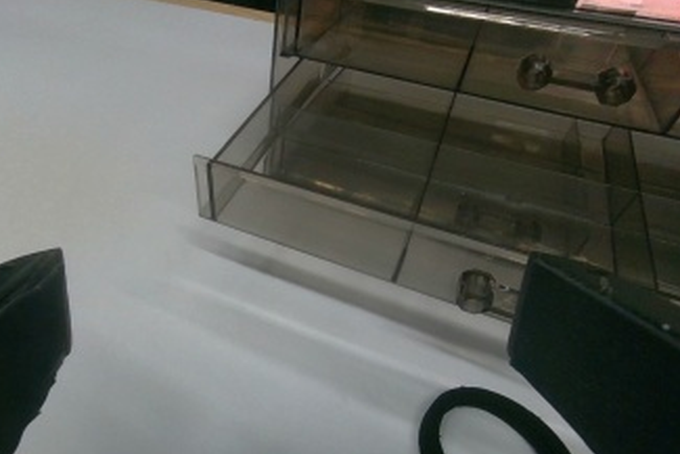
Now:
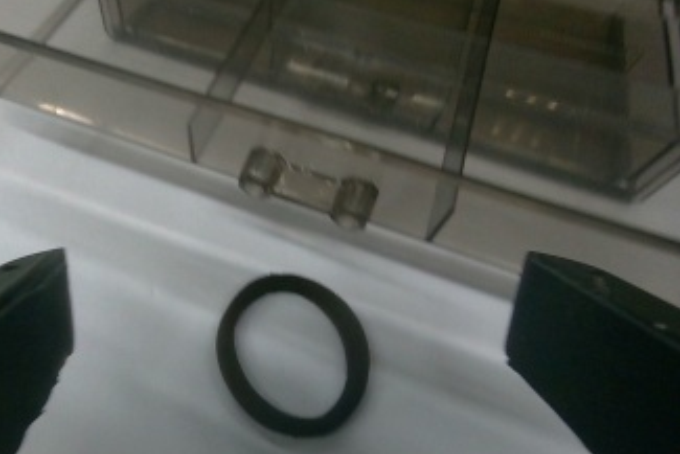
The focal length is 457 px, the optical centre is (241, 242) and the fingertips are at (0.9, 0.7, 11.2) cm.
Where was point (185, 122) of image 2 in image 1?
[402, 245]
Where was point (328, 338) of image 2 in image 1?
out of view
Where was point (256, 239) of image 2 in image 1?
[430, 355]
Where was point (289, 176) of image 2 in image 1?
[500, 295]
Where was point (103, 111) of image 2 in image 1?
[299, 233]
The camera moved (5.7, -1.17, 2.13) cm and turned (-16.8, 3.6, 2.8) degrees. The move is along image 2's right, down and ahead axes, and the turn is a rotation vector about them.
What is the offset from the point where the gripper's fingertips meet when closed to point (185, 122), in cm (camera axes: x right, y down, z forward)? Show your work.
Match in image 1: (402, 245)
Lens distortion: small
Without the rotation = (402, 245) rotated by (16.8, -3.6, -2.8) degrees = (373, 101)
Shift in x = 373 - 185 = 188 px
Pixels from centre = 373 - 241 = 132 px
Depth = (focal length * move right - pixels from centre * move ahead) / shift = (457 * 5.7 - 132 * 2.13) / 188 = (2604.9 - 281.16) / 188 = 2323.74 / 188 = 12.4 cm
Right of the camera = (x - centre x) * depth / focal length = (185 - 241) * 12.4 / 457 = -1.5 cm
Down from the camera = (y - centre y) * depth / focal length = (122 - 242) * 12.4 / 457 = -3.3 cm
From the fingertips = (right, down, depth) - fingertips = (-1.5, -3.3, 12.4) - (0.9, 0.7, 11.2) = (-2.4, -4.0, 1.2) cm
Is that point where the fingertips would close? no
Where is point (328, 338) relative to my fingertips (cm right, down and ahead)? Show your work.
Match in image 1: out of view, so can't triangulate
Depth: about 14.5 cm
Right of the camera = (x - centre x) * depth / focal length = (328 - 241) * 14.5 / 457 = 2.8 cm
Down from the camera = (y - centre y) * depth / focal length = (338 - 242) * 14.5 / 457 = 3.0 cm
From the fingertips = (right, down, depth) - fingertips = (2.8, 3.0, 14.5) - (0.9, 0.7, 11.2) = (1.9, 2.3, 3.3) cm
Is that point where the fingertips would close? no
